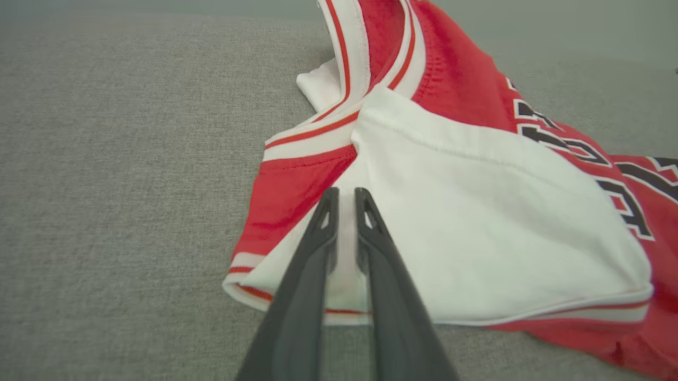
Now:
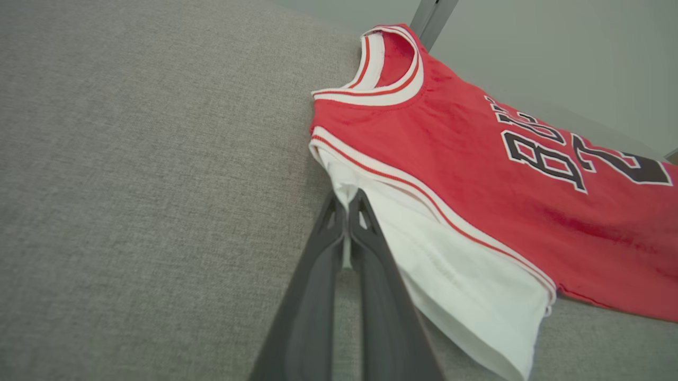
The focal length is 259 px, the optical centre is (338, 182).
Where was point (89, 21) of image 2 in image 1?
out of view
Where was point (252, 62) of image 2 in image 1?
[80, 166]
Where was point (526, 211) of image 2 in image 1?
[553, 331]
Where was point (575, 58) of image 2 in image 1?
out of view
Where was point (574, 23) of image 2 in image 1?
out of view
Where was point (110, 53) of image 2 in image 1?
out of view
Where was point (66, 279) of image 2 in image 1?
out of view
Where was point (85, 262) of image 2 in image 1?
out of view
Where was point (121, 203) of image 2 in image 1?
out of view
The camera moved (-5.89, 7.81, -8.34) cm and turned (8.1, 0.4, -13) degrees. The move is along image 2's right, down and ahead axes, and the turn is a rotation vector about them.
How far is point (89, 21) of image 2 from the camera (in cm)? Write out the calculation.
In image 1: out of view, so can't triangulate
Estimated depth ~ 19.4 cm
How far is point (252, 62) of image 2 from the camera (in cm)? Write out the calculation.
In image 1: (80, 166)
Lens distortion: too large to triangulate
Estimated depth ~ 21.0 cm
